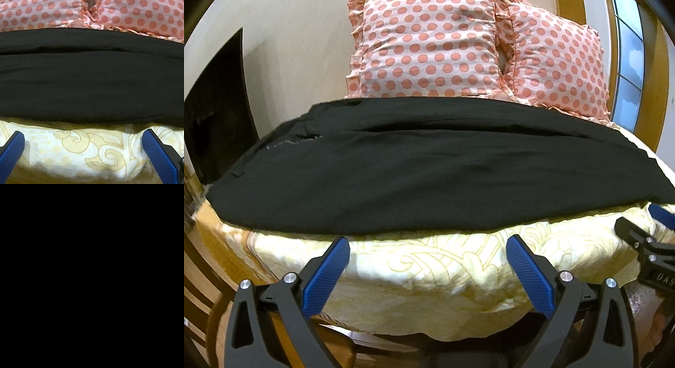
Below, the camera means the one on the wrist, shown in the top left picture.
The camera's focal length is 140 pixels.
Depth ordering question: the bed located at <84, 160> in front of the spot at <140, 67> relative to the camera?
Yes
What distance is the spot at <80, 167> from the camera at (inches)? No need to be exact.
4
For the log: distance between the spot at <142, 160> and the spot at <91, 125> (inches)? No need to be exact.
2
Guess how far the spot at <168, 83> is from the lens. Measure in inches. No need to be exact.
6
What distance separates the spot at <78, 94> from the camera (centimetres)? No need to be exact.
14
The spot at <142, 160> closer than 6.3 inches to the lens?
Yes
